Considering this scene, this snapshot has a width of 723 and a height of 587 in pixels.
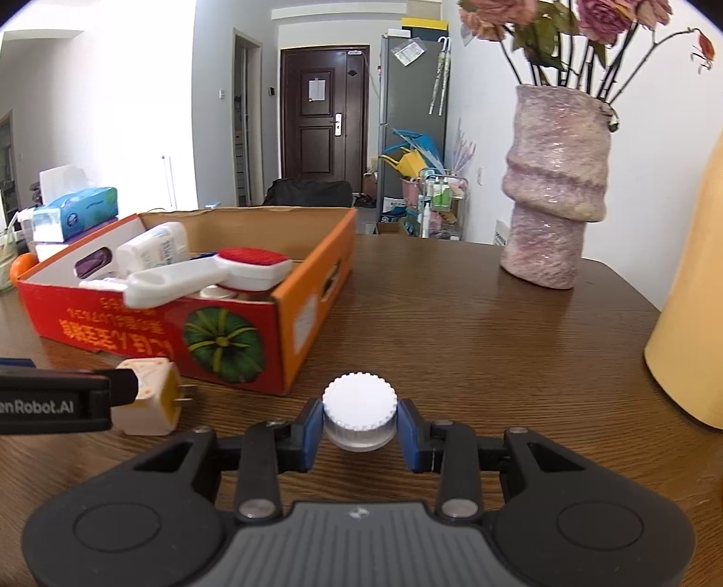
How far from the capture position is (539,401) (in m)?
0.21

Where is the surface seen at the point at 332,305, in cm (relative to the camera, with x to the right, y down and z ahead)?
(-2.7, 1.1, 31.8)

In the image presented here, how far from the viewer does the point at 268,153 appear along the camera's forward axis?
3.95m

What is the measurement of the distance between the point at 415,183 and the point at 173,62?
2.17 metres

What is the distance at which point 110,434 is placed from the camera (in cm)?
16.6

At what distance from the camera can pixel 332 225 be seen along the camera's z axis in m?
0.38

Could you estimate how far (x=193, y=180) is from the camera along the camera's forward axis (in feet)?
7.92

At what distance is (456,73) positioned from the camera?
2.10 metres

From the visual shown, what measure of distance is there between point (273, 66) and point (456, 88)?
109.31 inches

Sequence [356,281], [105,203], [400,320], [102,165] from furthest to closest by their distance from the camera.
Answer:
[102,165] > [105,203] > [356,281] > [400,320]

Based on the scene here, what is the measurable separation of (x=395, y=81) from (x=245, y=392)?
288.8cm

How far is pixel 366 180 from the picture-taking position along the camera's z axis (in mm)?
4197

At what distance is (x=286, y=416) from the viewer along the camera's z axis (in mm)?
197

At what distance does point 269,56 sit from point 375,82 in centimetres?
139.1

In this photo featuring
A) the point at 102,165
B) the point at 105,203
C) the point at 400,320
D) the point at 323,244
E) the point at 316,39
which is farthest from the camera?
the point at 316,39

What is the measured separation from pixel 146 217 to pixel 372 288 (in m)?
0.34

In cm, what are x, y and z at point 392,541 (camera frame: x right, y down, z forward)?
(0.5, 3.9, 4.4)

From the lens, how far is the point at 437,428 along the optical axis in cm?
9.6

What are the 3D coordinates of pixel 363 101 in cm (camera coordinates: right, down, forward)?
(2.1, -248.8, 395.6)

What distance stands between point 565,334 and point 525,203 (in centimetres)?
15.7

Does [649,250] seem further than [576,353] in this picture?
Yes

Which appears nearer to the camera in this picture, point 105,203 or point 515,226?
point 515,226

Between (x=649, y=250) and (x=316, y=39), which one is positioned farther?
(x=316, y=39)
